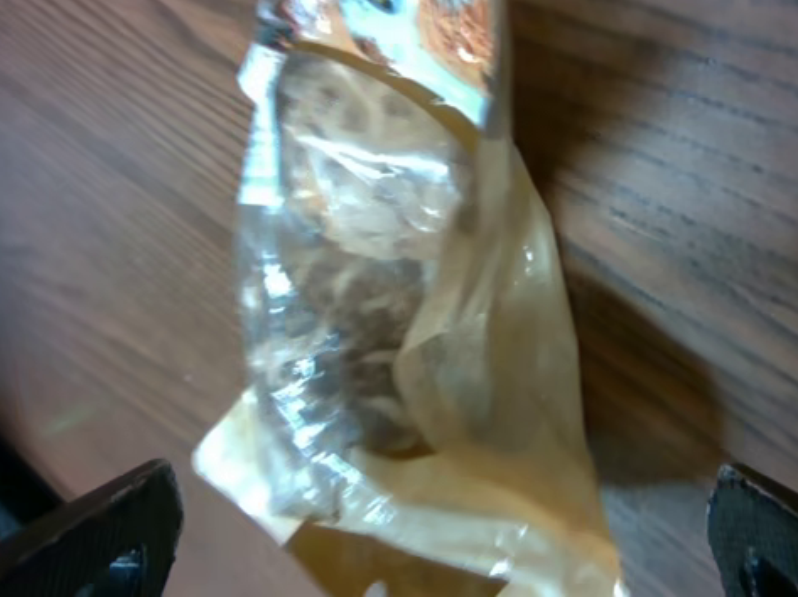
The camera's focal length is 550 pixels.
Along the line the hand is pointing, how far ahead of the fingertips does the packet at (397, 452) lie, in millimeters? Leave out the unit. 22
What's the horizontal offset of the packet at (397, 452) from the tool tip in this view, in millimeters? 10 left
